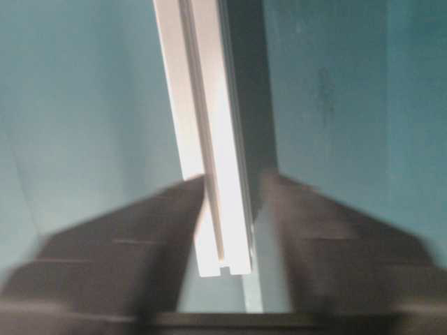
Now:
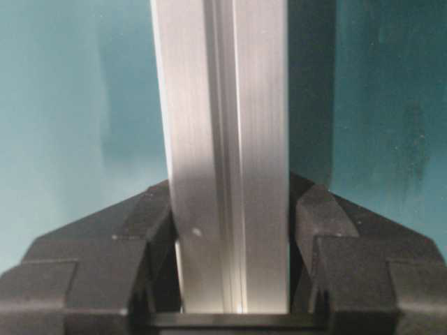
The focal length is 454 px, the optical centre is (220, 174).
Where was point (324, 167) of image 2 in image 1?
[271, 112]
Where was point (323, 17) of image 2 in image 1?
[260, 18]
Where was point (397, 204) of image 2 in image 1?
[320, 133]
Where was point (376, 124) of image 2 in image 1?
[301, 82]
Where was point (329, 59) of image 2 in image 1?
[266, 44]
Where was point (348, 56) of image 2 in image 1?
[278, 41]
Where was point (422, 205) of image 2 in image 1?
[336, 133]
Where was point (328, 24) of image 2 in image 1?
[263, 22]
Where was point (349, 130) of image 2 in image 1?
[284, 87]
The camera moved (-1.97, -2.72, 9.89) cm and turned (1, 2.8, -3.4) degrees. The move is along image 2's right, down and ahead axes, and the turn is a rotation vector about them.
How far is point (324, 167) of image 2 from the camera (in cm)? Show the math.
Same point in image 1: (271, 112)
Lens distortion: small
Corrected for the turn = (271, 112) rotated by (-1, -2.8, 3.4) degrees = (252, 123)
Shift in x = 252 - 324 = -72 px
Pixels from centre = 252 - 220 = 32 px
Depth = (focal length * move right - pixels from centre * move ahead) / shift = (454 * (-1.97) - 32 * 9.89) / (-72) = (-894.38 - 316.48) / (-72) = -1210.86 / (-72) = 16.8 cm
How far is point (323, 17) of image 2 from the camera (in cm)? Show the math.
Same point in image 1: (260, 18)
Lens distortion: small
Corrected for the turn = (260, 18) rotated by (-1, -2.8, 3.4) degrees = (246, 29)
Shift in x = 246 - 323 = -77 px
Pixels from centre = 246 - 220 = 26 px
Depth = (focal length * move right - pixels from centre * move ahead) / shift = (454 * (-1.97) - 26 * 9.89) / (-77) = (-894.38 - 257.14) / (-77) = -1151.52 / (-77) = 15.0 cm
